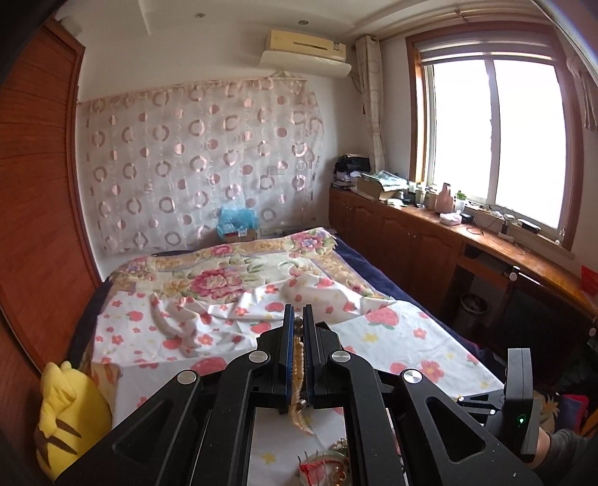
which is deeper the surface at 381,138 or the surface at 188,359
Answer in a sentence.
The surface at 381,138, it's more distant.
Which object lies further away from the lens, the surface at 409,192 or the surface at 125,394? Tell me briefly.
Probably the surface at 409,192.
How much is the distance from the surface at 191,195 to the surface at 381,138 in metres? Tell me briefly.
1.87 meters
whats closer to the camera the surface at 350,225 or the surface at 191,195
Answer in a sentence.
The surface at 191,195 is closer.
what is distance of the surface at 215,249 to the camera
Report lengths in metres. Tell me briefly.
Roughly 1.40 meters.
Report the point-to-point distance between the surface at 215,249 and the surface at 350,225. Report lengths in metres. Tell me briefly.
Approximately 1.29 meters.
